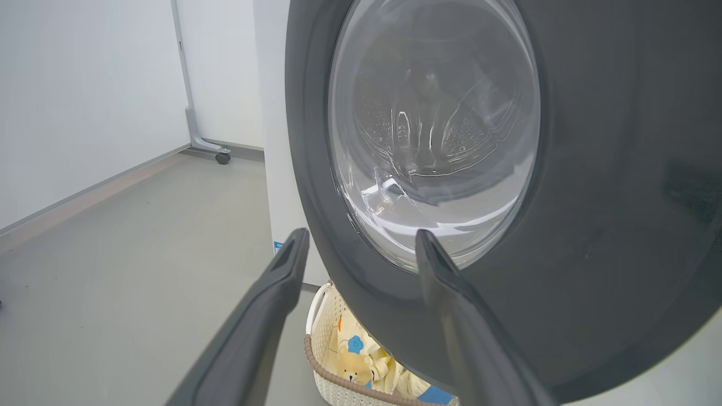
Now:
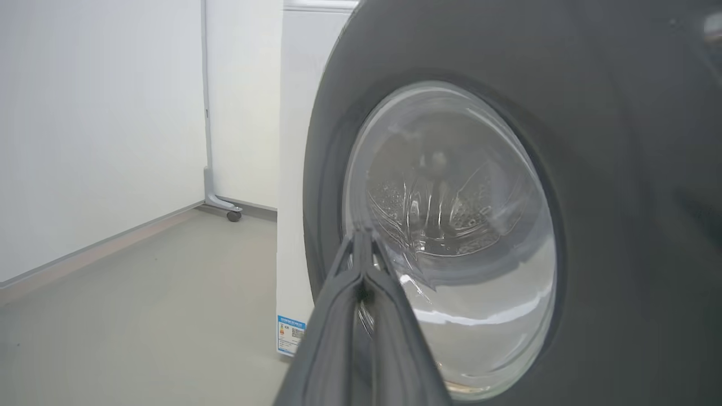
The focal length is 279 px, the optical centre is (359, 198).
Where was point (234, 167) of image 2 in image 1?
[217, 106]
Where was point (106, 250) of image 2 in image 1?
[97, 195]
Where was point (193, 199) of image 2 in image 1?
[178, 142]
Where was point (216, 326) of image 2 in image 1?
[216, 258]
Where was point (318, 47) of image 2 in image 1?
out of view
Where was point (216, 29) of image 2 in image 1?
out of view
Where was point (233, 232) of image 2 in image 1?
[223, 175]
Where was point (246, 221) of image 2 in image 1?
[236, 163]
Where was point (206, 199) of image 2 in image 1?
[192, 142]
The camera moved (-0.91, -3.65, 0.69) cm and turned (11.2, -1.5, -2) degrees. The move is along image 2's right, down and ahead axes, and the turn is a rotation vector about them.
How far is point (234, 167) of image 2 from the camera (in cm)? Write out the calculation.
In image 1: (217, 106)
Lens distortion: small
Without the rotation = (217, 106) rotated by (-11.2, 1.5, 2) degrees = (234, 160)
Shift in y = 160 - 167 = -7 px, too small to triangulate
Estimated depth ≈ 126.7 cm
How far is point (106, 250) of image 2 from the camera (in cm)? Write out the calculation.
In image 1: (97, 195)
Lens distortion: too large to triangulate
Estimated depth ≈ 94.1 cm
